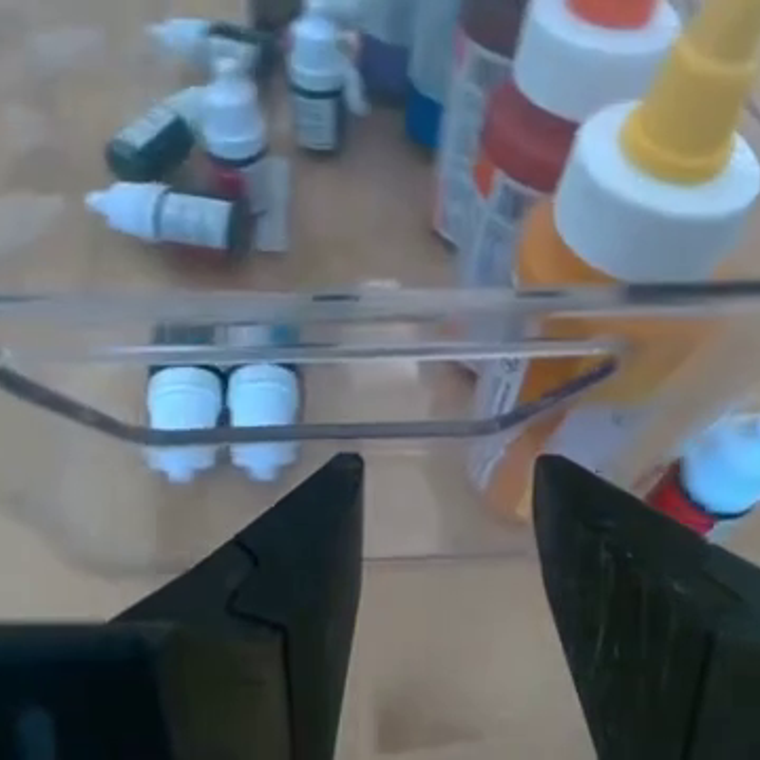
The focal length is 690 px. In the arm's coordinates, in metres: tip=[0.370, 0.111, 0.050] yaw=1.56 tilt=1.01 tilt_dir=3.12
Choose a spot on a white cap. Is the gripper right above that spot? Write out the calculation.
White cap: at (737, 457)
Where the gripper would land: (434, 615)
Error right in the picture ≈ 0.061 m
Error up in the picture ≈ 0.021 m
Picture right, in the arm's axes = (cos(yaw), sin(yaw)) = (cos(1.56), sin(1.56)) = (0.011, 1.000)
Picture up, in the arm's axes = (-sin(yaw), cos(yaw)) = (-1.000, 0.011)
Move = error right × picture right + error up × picture up = 0.061 × (0.011, 1.000) + 0.021 × (-1.000, 0.011) = (-0.020, 0.061) m
Target = tip + move = (0.370, 0.111) + (-0.020, 0.061) = (0.350, 0.172) m
Distance to move = √((-0.020)² + 0.061²) = 0.064 m
Lined up (within 0.02 m)? 0.064 ≥ 0.02, so no
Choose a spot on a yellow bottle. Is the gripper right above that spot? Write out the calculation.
Yellow bottle: at (642, 218)
Where the gripper would land: (434, 615)
Error right in the picture ≈ 0.027 m
Error up in the picture ≈ 0.031 m
Picture right, in the arm's axes = (cos(yaw), sin(yaw)) = (cos(1.56), sin(1.56)) = (0.011, 1.000)
Picture up, in the arm's axes = (-sin(yaw), cos(yaw)) = (-1.000, 0.011)
Move = error right × picture right + error up × picture up = 0.027 × (0.011, 1.000) + 0.031 × (-1.000, 0.011) = (-0.031, 0.027) m
Target = tip + move = (0.370, 0.111) + (-0.031, 0.027) = (0.339, 0.138) m
Distance to move = √((-0.031)² + 0.027²) = 0.041 m
Lined up (within 0.02 m)? 0.041 ≥ 0.02, so no
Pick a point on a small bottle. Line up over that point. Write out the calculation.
Small bottle: at (150, 146)
Where the gripper would land: (434, 615)
Error right in the picture ≈ -0.087 m
Error up in the picture ≈ 0.138 m
Picture right, in the arm's axes = (cos(yaw), sin(yaw)) = (cos(1.56), sin(1.56)) = (0.011, 1.000)
Picture up, in the arm's axes = (-sin(yaw), cos(yaw)) = (-1.000, 0.011)
Move = error right × picture right + error up × picture up = -0.087 × (0.011, 1.000) + 0.138 × (-1.000, 0.011) = (-0.139, -0.085) m
Target = tip + move = (0.370, 0.111) + (-0.139, -0.085) = (0.231, 0.026) m
Distance to move = √((-0.139)² + (-0.085)²) = 0.163 m
Lined up before moving (within 0.02 m)? 0.163 ≥ 0.02, so no
